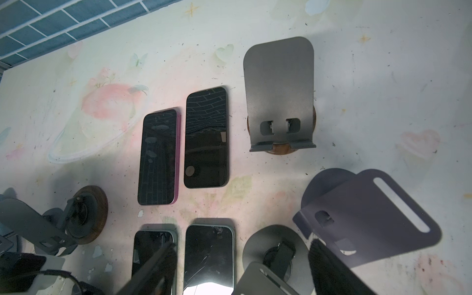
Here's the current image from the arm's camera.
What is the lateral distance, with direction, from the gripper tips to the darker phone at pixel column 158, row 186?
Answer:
Compared with the fingertips, the darker phone at pixel column 158, row 186 sits off to the side by 128 millimetres left.
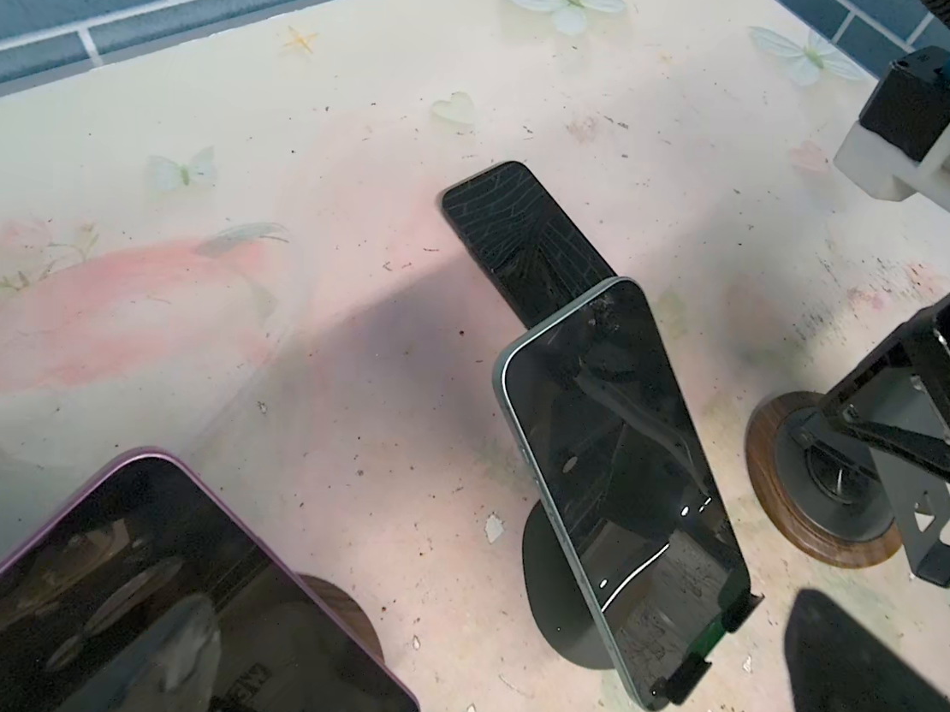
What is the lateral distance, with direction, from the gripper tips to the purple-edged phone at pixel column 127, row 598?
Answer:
Compared with the fingertips, the purple-edged phone at pixel column 127, row 598 sits off to the side by 99 millimetres left.
